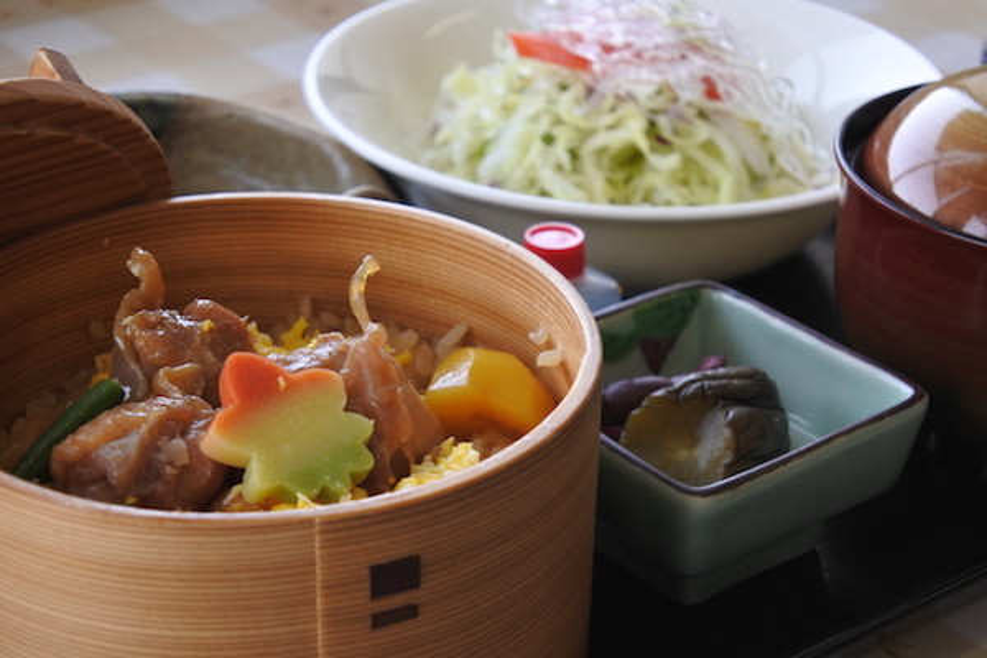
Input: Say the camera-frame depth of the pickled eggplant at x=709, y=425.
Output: 0.605m
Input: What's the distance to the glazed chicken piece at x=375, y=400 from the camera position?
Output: 0.517m
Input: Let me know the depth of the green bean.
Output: 0.524m
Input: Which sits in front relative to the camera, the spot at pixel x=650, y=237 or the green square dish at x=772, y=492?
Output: the green square dish at x=772, y=492
